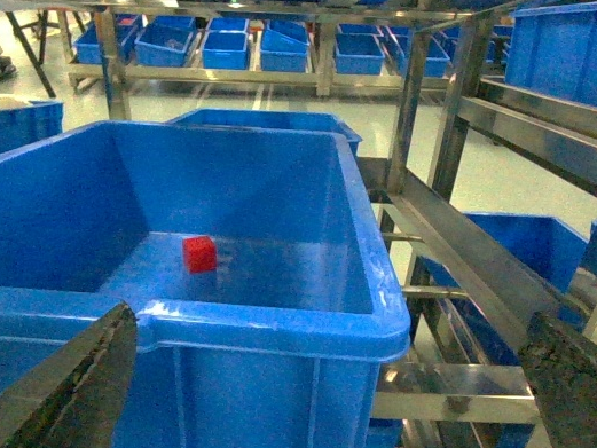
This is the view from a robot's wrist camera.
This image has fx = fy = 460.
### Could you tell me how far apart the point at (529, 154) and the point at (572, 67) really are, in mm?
220mm

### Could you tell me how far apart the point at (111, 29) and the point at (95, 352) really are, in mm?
1026mm

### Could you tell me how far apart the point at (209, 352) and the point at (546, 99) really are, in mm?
728mm

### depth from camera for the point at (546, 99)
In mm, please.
739mm

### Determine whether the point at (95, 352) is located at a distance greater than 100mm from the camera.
No

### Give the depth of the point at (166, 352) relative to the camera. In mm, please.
216mm

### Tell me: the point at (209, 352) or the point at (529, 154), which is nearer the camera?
The point at (209, 352)

